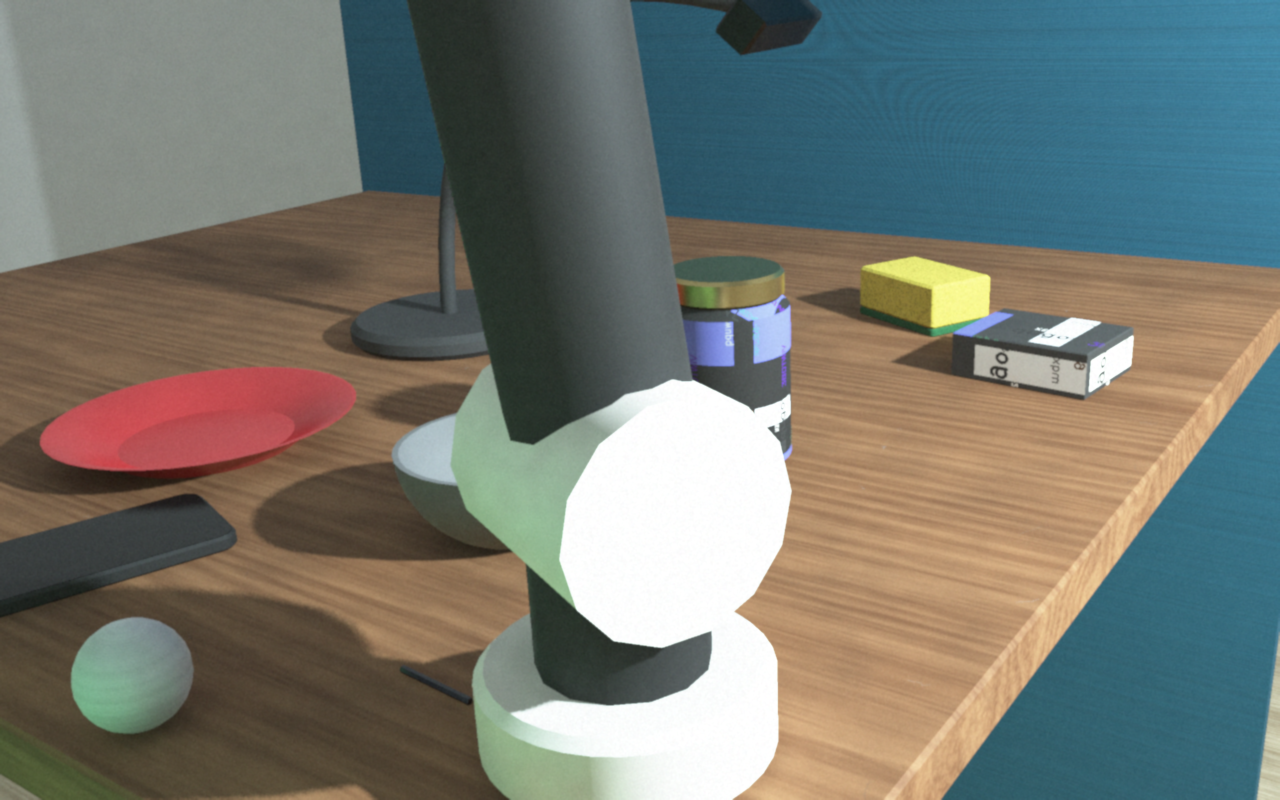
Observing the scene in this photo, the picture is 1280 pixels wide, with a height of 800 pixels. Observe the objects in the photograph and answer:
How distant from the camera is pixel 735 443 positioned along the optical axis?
38.3 centimetres

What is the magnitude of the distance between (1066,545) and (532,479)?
1.021ft

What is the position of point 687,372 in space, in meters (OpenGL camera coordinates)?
(0.015, 0.009, -0.398)

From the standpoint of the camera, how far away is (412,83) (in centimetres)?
156.3

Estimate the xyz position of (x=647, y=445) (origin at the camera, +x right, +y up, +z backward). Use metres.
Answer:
(0.002, -0.013, -0.368)

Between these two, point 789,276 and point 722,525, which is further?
point 789,276

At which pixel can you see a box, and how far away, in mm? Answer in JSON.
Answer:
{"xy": [1042, 352], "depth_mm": 774}

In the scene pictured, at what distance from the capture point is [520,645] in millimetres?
451

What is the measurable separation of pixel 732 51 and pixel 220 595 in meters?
0.89

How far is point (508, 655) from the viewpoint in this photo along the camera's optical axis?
0.45 m

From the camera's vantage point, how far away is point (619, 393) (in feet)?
1.23

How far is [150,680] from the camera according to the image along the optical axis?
0.45 m

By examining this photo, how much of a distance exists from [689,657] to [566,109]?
0.609 feet

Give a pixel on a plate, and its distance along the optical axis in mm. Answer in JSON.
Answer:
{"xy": [198, 421], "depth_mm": 797}

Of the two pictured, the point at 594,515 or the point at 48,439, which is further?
the point at 48,439

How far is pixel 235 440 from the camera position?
760 mm

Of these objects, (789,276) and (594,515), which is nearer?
(594,515)

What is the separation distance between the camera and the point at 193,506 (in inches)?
25.82

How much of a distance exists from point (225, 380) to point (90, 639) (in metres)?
0.40
